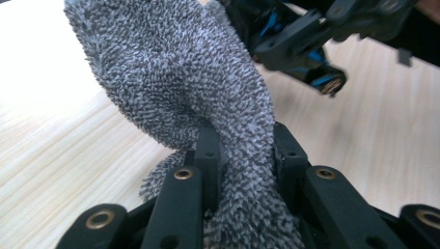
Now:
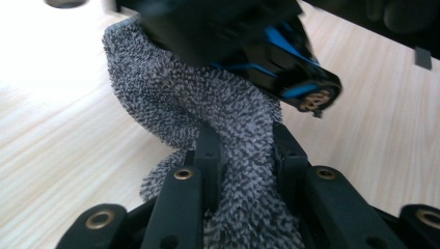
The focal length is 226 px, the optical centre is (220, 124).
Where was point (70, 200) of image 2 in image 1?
[128, 174]
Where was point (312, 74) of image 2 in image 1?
[324, 67]
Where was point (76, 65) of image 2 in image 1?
hidden
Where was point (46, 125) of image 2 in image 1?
[98, 115]
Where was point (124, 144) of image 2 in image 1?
hidden
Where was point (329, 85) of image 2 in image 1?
[335, 75]
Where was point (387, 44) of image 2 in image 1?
[374, 45]
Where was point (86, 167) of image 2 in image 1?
[137, 148]
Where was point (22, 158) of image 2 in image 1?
[84, 141]
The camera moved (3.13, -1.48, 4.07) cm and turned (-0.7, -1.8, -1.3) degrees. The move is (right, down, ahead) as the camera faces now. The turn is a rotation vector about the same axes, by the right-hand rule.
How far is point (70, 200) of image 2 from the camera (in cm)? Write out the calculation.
Match in image 1: (128, 174)
Lens distortion: small
Without the rotation = (128, 174) rotated by (0.7, 1.8, 1.3) degrees = (135, 169)
Parallax in x = 135 - 70 = 65 px
Pixels from centre = 135 - 220 = -85 px
Depth = (focal length * move right - pixels from centre * move ahead) / parallax = (226 * 3.13 - (-85) * 4.07) / 65 = (707.38 - (-345.95)) / 65 = 1053.33 / 65 = 16.2 cm
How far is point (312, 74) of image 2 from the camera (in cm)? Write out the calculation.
Match in image 1: (324, 67)
Lens distortion: small
Without the rotation = (324, 67) rotated by (0.7, 1.8, 1.3) degrees = (334, 66)
Parallax in x = 334 - 312 = 22 px
Pixels from centre = 334 - 220 = 114 px
Depth = (focal length * move right - pixels from centre * move ahead) / parallax = (226 * 3.13 - 114 * 4.07) / 22 = (707.38 - 463.98) / 22 = 243.4 / 22 = 11.1 cm
